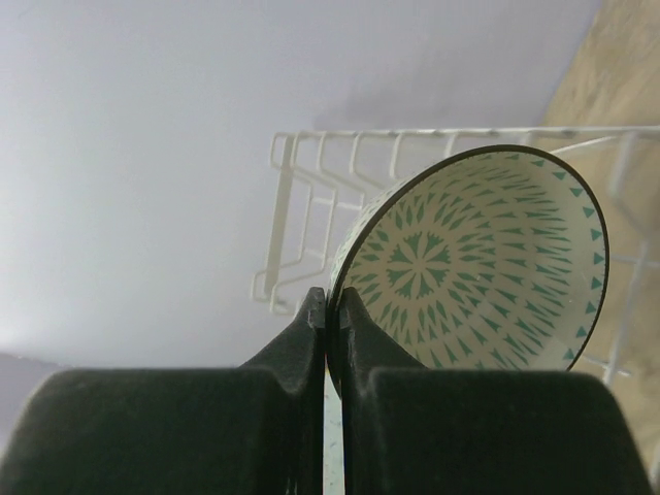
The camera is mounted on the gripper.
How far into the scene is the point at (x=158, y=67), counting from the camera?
about 35.2 cm
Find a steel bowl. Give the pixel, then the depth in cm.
no steel bowl in view
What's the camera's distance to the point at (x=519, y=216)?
about 17.2 cm
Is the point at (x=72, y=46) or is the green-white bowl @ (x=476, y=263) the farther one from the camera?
the point at (x=72, y=46)
